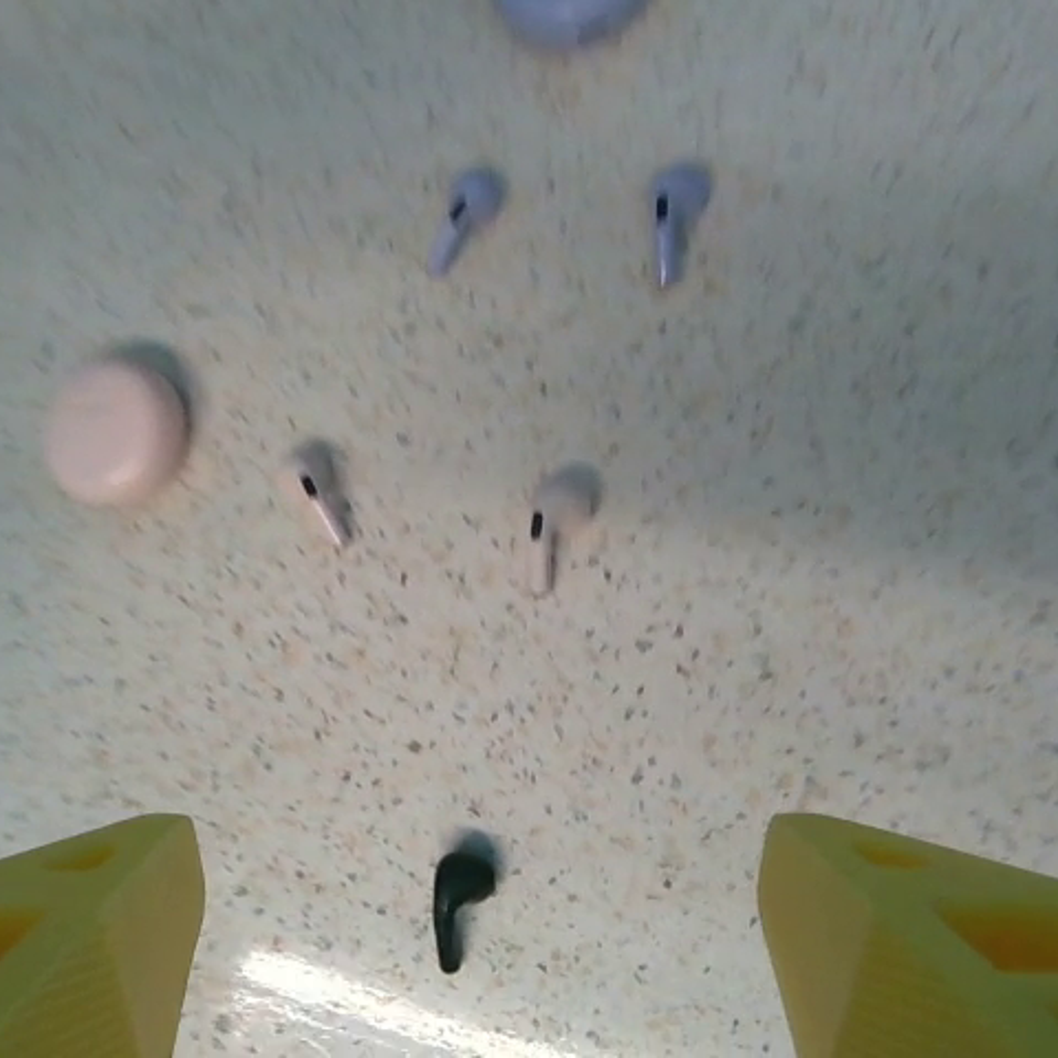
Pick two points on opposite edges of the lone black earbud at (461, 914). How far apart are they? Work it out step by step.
Physical size ~ 3.2 cm
Edge pixels: (457, 971), (467, 851)
Size in the image = sqrt((467 - 457)**2 + (971 - 851)**2) = 120 px
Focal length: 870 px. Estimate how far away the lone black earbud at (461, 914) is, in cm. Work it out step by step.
Depth = focal length * physical size / size in the image = 870 * 3.2 / 120 = 23.2 cm
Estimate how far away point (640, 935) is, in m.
0.221
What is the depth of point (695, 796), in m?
0.222
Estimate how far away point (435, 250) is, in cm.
25.9
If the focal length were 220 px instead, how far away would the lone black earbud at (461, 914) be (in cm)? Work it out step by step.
Depth = focal length * physical size / size in the image = 220 * 3.2 / 120 = 5.9 cm
